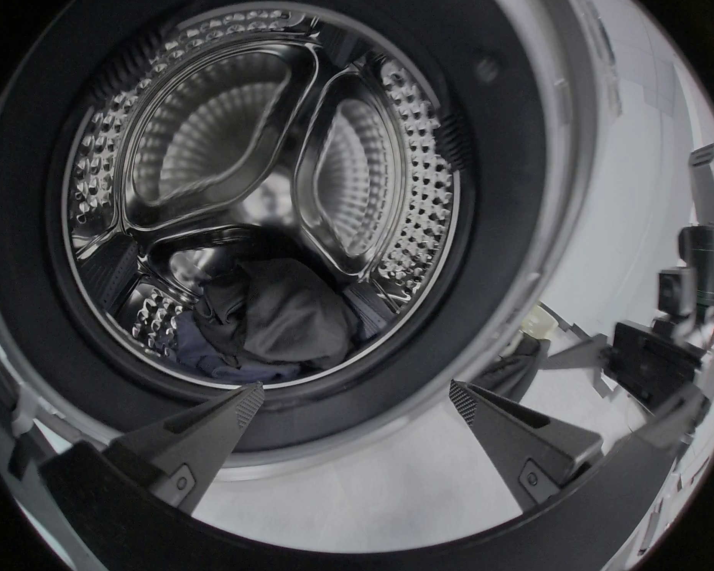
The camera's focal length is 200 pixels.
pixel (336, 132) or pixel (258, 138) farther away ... pixel (336, 132)
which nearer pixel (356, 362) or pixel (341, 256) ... pixel (356, 362)
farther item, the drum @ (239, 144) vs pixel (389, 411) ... the drum @ (239, 144)
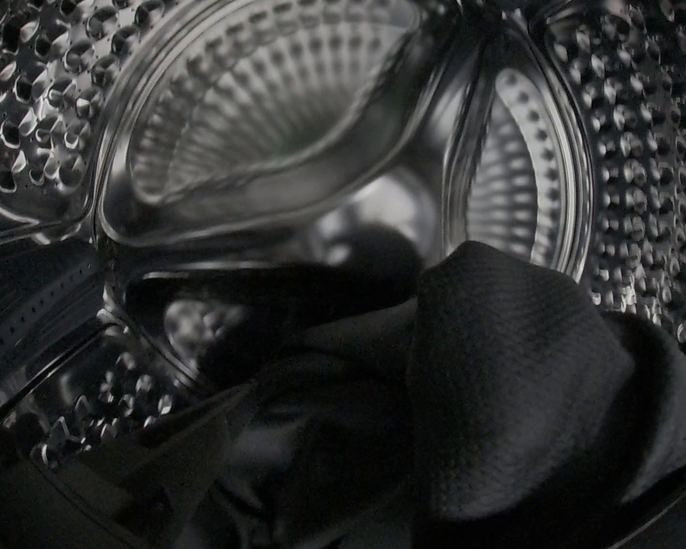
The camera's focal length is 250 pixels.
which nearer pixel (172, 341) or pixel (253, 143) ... pixel (253, 143)
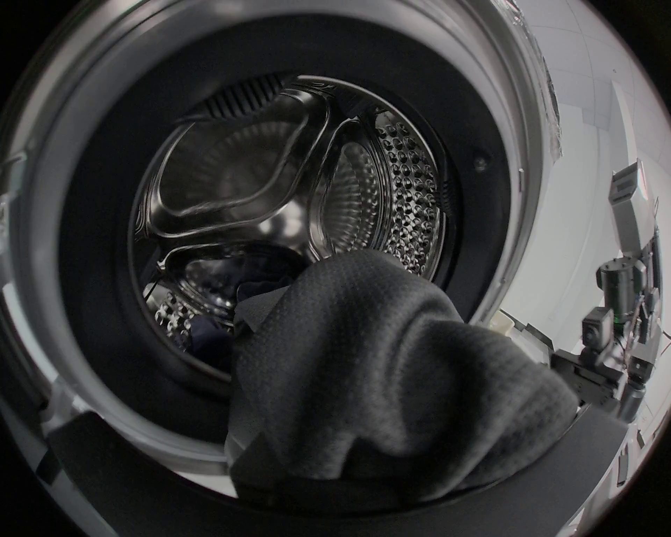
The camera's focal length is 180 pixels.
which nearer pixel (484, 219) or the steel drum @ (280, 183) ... pixel (484, 219)
